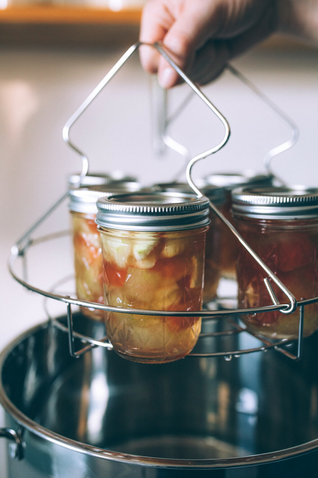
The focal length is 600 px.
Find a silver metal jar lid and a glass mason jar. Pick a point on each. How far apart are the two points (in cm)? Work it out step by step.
Silver metal jar lid: pixel (152, 211), depth: about 38.0 cm
Glass mason jar: pixel (153, 271), depth: about 39.0 cm
Gap in the image plane: about 3.8 cm
Depth gap = 39.0 - 38.0 = 1.0 cm
Straight-line distance = sqrt(gap in the image plane^2 + depth gap^2) = sqrt(3.8^2 + 1.0^2) = 3.9 cm
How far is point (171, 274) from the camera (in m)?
0.392
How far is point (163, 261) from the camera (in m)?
0.389
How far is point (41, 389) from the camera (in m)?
0.539
